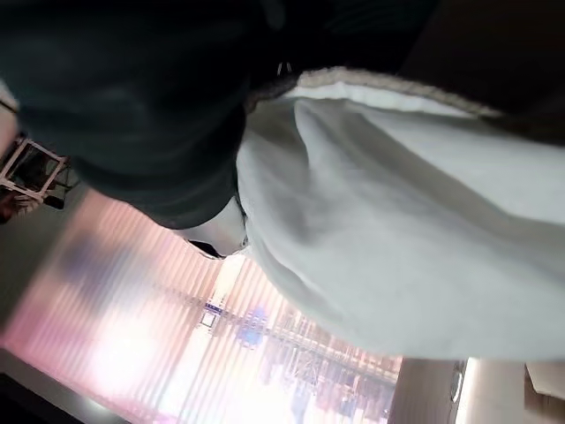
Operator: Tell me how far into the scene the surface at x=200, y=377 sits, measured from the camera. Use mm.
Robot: 1486
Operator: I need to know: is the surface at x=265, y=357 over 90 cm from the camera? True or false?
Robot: True.
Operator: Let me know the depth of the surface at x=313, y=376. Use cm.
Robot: 143.2
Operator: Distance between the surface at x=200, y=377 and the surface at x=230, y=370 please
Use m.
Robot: 0.164
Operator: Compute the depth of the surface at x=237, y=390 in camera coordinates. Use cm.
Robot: 144.9
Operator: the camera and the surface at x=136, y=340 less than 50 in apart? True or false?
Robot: False.
